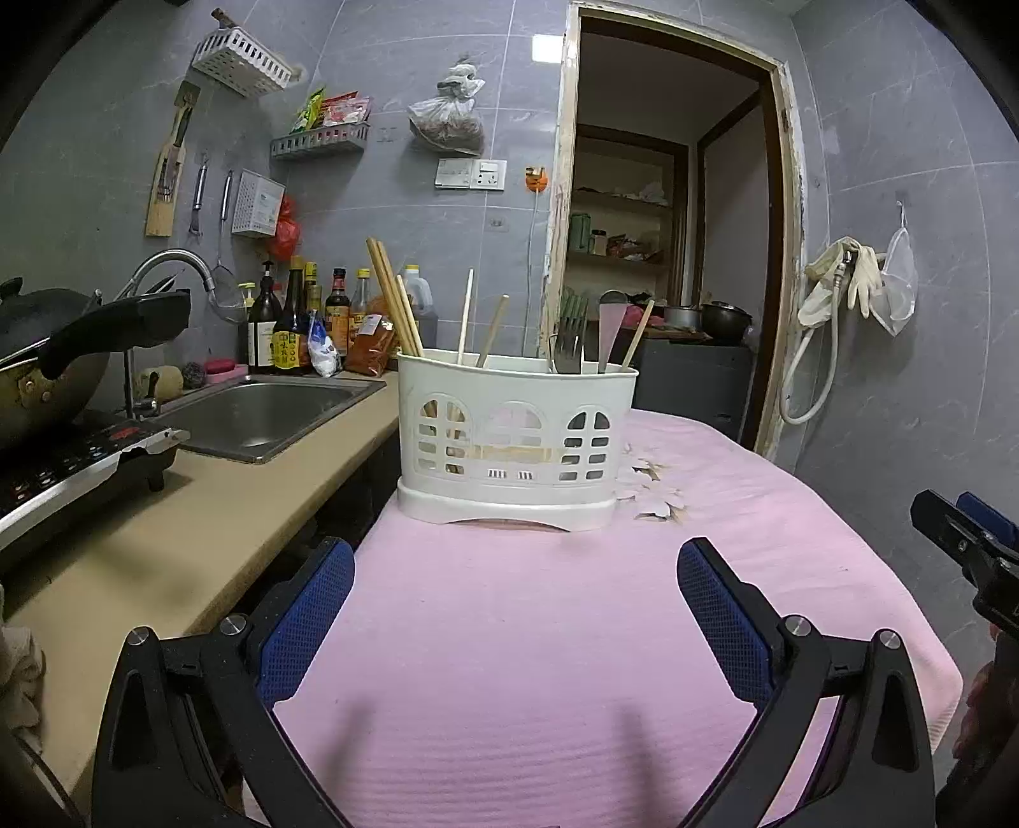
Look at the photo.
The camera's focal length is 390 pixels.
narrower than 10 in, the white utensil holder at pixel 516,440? yes
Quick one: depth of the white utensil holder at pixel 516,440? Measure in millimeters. It's about 283 mm away.
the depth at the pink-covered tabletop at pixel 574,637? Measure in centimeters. It's roughly 18.9 cm from the lens.
